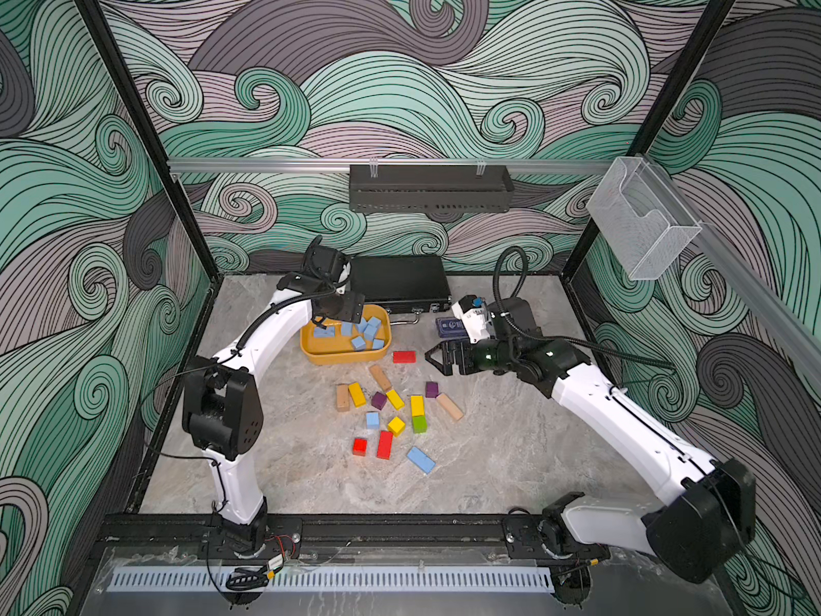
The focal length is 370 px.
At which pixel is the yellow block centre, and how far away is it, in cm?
(393, 398), 94.2 cm
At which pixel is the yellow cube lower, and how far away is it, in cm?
(396, 425), 88.4 cm
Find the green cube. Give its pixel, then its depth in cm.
(420, 425), 90.8 cm
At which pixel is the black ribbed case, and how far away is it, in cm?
(376, 278), 118.1 cm
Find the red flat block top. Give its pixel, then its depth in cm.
(397, 355), 103.9 cm
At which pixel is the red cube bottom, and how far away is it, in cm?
(359, 446), 86.7 cm
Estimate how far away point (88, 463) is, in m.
0.738
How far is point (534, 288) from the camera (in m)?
1.204
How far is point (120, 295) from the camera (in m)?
0.833
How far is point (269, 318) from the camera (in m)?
0.571
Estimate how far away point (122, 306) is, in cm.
84.2
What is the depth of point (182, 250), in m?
1.096
